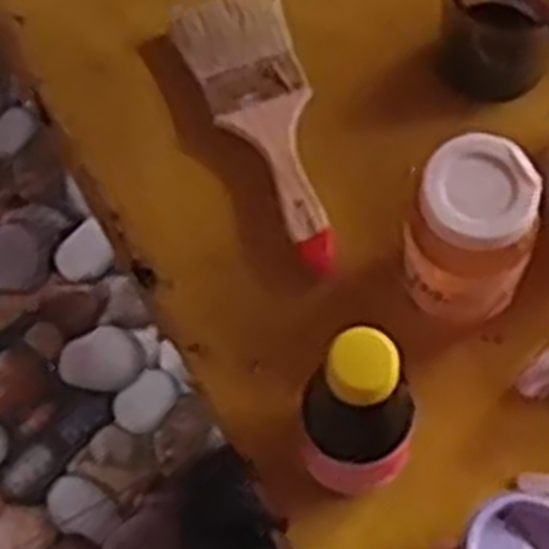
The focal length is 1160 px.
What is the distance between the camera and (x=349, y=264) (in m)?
0.627

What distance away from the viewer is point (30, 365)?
54.04 inches

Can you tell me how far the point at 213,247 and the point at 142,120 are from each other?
9.0 centimetres

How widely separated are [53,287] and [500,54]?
0.863m

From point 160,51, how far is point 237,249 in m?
0.133

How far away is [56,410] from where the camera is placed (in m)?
1.356

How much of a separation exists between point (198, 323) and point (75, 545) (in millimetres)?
759

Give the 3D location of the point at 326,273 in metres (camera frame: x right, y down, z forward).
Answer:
(0.028, -0.001, 0.626)

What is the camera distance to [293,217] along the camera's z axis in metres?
0.633

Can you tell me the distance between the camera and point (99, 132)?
662mm

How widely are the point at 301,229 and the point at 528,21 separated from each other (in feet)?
0.532

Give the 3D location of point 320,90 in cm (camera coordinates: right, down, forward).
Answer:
(2.7, -10.5, 66.5)

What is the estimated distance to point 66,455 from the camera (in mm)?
1336

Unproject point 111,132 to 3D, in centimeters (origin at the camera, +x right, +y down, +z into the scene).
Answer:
(-9.1, -8.0, 66.1)

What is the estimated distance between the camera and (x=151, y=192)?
64.5cm

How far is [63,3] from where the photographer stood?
694mm

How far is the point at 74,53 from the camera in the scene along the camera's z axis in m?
0.681
